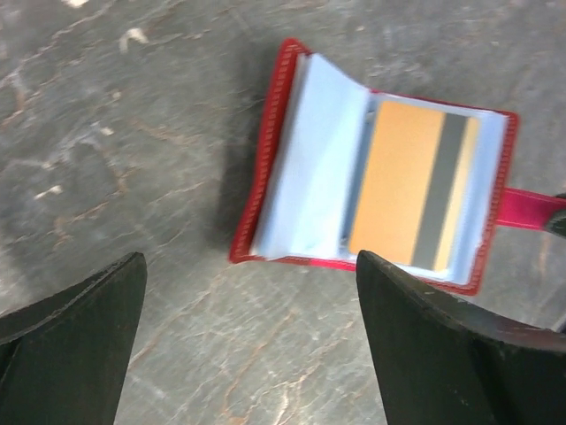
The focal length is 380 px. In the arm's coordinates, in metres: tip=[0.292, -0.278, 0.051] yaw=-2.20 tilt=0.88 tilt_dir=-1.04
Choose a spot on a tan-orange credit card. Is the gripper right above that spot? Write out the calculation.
Tan-orange credit card: pixel (424, 139)
Where the gripper would land: (212, 244)
Offset right in the picture ~ 0.110 m
Offset up in the picture ~ 0.051 m
Picture right, in the arm's axes = (cos(yaw), sin(yaw)) = (cos(-2.20), sin(-2.20)) = (-0.589, -0.808)
Picture up, in the arm's axes = (-sin(yaw), cos(yaw)) = (0.808, -0.589)
Move = offset right * picture right + offset up * picture up = 0.110 * (-0.589, -0.808) + 0.051 * (0.808, -0.589) = (-0.024, -0.119) m
New position = tip + move = (0.292, -0.278) + (-0.024, -0.119) = (0.268, -0.397) m
Length of the move = sqrt((-0.024)**2 + (-0.119)**2) = 0.121 m
Lined up (within 0.02 m)? 0.121 >= 0.02, so no
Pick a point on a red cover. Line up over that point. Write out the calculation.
Red cover: pixel (525, 207)
Where the gripper would land: (212, 244)
Offset right in the picture ~ 0.153 m
Offset up in the picture ~ 0.015 m
Picture right, in the arm's axes = (cos(yaw), sin(yaw)) = (cos(-2.20), sin(-2.20)) = (-0.589, -0.808)
Picture up, in the arm's axes = (-sin(yaw), cos(yaw)) = (0.808, -0.589)
Move = offset right * picture right + offset up * picture up = 0.153 * (-0.589, -0.808) + 0.015 * (0.808, -0.589) = (-0.078, -0.132) m
New position = tip + move = (0.292, -0.278) + (-0.078, -0.132) = (0.214, -0.410) m
Length of the move = sqrt((-0.078)**2 + (-0.132)**2) = 0.153 m
Lined up to begin with (within 0.02 m)? 0.153 >= 0.02, so no
